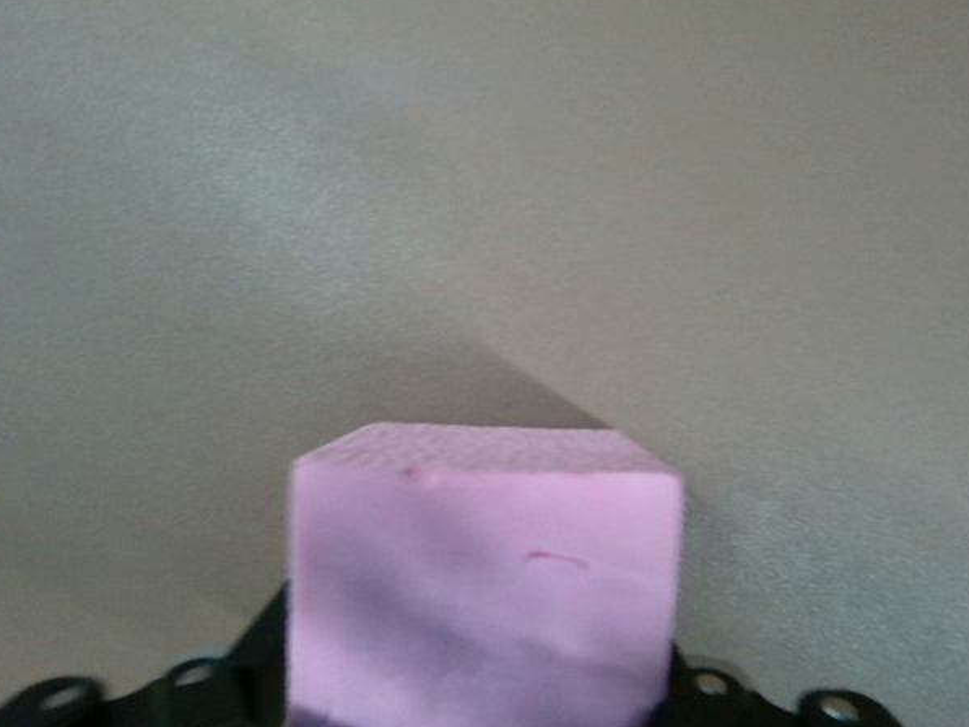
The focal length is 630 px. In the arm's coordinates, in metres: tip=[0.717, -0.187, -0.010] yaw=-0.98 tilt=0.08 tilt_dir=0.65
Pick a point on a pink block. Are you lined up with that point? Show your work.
Pink block: at (483, 584)
Spot straight below the gripper: (464, 625)
Error right in the picture ≈ 0.009 m
Error up in the picture ≈ 0.033 m
Picture right, in the arm's axes = (cos(yaw), sin(yaw)) = (cos(-0.98), sin(-0.98)) = (0.557, -0.830)
Picture up, in the arm's axes = (-sin(yaw), cos(yaw)) = (0.830, 0.557)
Move = error right × picture right + error up × picture up = 0.009 × (0.557, -0.830) + 0.033 × (0.830, 0.557) = (0.032, 0.011) m
Target = tip + move = (0.717, -0.187) + (0.032, 0.011) = (0.749, -0.176) m
Length of the move = √(0.032² + 0.011²) = 0.034 m
Lined up (within 0.02 m)? 0.034 ≥ 0.02, so no
